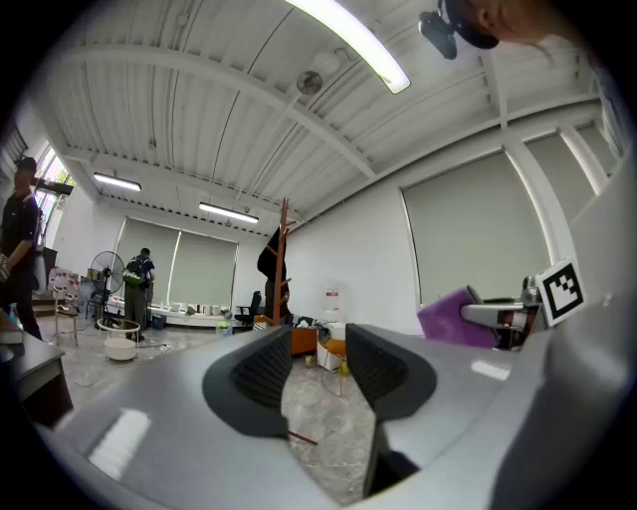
Query: From where this photo was taken, how far away is the spot at column 361, row 247 in metres? Tell me briefly.
Result: It's 2.16 m away.
Query: Depth estimate for the spot at column 326, row 243, please. Report lengths in metres. Tell me briefly.
Result: The spot at column 326, row 243 sits about 2.75 m away.
Query: Depth to the spot at column 390, row 232, please. Report lengths in metres. Tell me briefly.
Result: Looks like 1.86 m.
Query: Is the spot at column 440, row 198 or is the spot at column 383, row 179 the farther one from the camera? Tell me briefly.
Result: That would be the spot at column 383, row 179.
Query: In this image, which is closer: the spot at column 224, row 220 or the spot at column 377, row 232? Tell me briefly.
Result: The spot at column 377, row 232 is in front.
